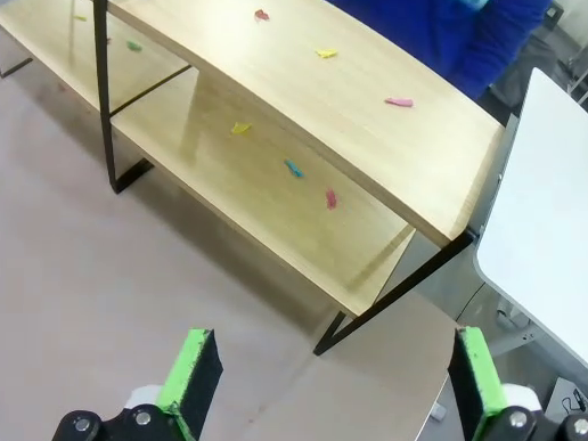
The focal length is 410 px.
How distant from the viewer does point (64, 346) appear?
474 mm

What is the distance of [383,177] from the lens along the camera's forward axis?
306mm

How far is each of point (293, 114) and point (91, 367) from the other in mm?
413

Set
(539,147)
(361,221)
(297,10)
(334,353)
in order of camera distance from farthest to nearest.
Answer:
(539,147) → (334,353) → (361,221) → (297,10)

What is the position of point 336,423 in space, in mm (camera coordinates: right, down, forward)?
(57, 280, 519)

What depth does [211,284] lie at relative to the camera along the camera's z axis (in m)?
0.581

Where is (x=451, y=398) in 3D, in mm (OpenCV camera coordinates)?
(602, 684, 1399)

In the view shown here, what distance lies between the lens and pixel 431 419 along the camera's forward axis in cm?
133.9

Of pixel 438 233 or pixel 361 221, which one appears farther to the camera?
pixel 361 221

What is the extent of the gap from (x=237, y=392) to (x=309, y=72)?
1.327 ft

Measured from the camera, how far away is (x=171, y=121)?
0.508 metres

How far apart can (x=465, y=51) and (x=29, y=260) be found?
2.636 ft

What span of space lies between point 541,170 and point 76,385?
3.762 feet

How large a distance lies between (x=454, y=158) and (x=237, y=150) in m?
0.273

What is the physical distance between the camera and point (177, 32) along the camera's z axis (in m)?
0.332

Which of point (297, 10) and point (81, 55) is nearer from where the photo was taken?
point (297, 10)

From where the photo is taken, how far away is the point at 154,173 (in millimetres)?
650

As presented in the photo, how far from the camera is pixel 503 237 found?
0.792 metres

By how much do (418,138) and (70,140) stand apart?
0.581 meters

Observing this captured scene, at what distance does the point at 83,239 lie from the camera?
55.8cm

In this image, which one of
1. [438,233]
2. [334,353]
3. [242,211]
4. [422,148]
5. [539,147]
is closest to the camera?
[438,233]

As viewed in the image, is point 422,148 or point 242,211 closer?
point 422,148

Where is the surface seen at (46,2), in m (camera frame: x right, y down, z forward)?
(-0.455, -0.395, 0.577)
